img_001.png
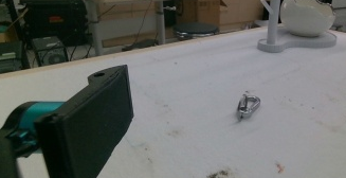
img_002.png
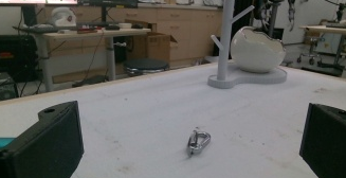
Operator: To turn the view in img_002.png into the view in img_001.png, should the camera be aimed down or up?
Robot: down
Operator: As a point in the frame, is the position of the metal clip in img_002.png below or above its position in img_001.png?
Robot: below
